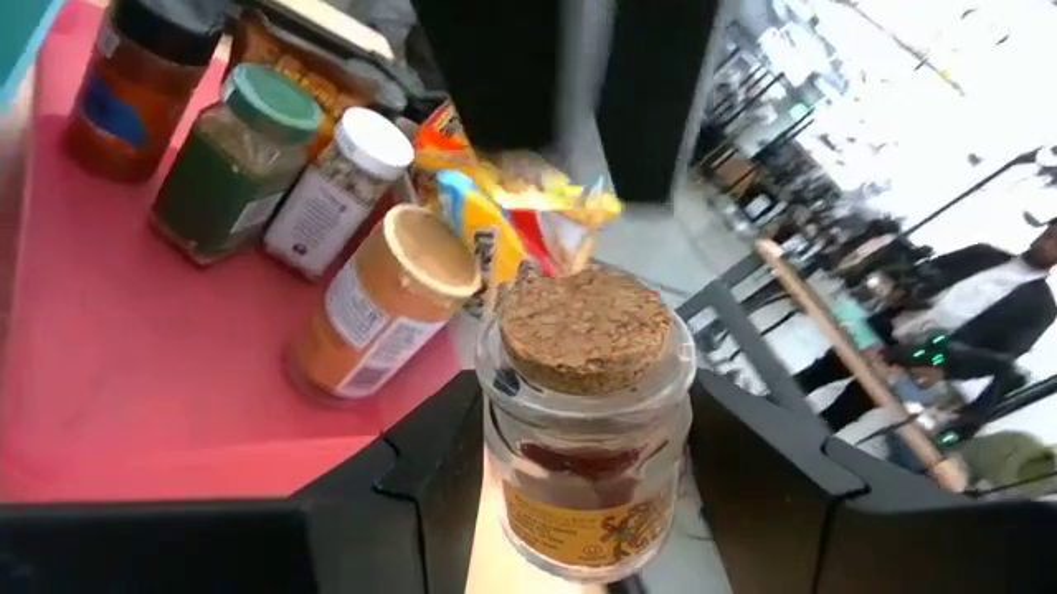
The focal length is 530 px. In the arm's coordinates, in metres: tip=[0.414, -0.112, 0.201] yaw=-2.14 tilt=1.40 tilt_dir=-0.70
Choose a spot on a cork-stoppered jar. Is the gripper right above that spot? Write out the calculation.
Cork-stoppered jar: at (588, 419)
Where the gripper would land: (583, 389)
Gap right in the image ≈ -0.010 m
Gap up in the image ≈ -0.022 m
Image right, in the arm's axes = (cos(yaw), sin(yaw)) = (cos(-2.14), sin(-2.14)) = (-0.539, -0.842)
Image up, in the arm's axes = (-sin(yaw), cos(yaw)) = (0.842, -0.539)
Move = gap right * image right + gap up * image up = -0.010 * (-0.539, -0.842) + (-0.022) * (0.842, -0.539) = (-0.013, 0.020) m
Goal = tip + move = (0.414, -0.112) + (-0.013, 0.020) = (0.401, -0.092) m
Distance to move = sqrt((-0.013)^2 + 0.020^2) = 0.024 m
Lined up (within 0.02 m)? 0.024 >= 0.02, so no
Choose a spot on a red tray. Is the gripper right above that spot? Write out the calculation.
Red tray: at (149, 396)
Where the gripper would land: (583, 389)
Gap right in the image ≈ -0.085 m
Gap up in the image ≈ 0.095 m
Image right, in the arm's axes = (cos(yaw), sin(yaw)) = (cos(-2.14), sin(-2.14)) = (-0.539, -0.842)
Image up, in the arm's axes = (-sin(yaw), cos(yaw)) = (0.842, -0.539)
Move = gap right * image right + gap up * image up = -0.085 * (-0.539, -0.842) + 0.095 * (0.842, -0.539) = (0.126, 0.020) m
Goal = tip + move = (0.414, -0.112) + (0.126, 0.020) = (0.540, -0.092) m
Distance to move = sqrt(0.126^2 + 0.020^2) = 0.128 m
Lined up (within 0.02 m)? 0.128 >= 0.02, so no
